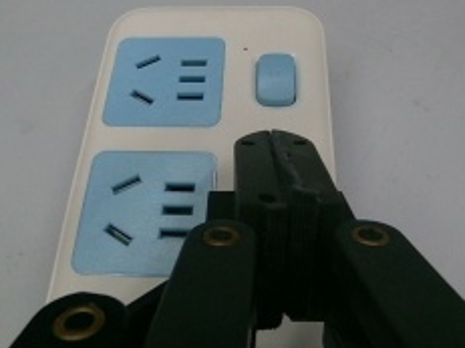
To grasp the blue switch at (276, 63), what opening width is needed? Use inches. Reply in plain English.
Looks like 0.4 in.

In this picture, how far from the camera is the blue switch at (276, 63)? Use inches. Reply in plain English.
5.2 in.

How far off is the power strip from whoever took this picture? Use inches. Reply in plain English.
Estimated at 5.2 in.

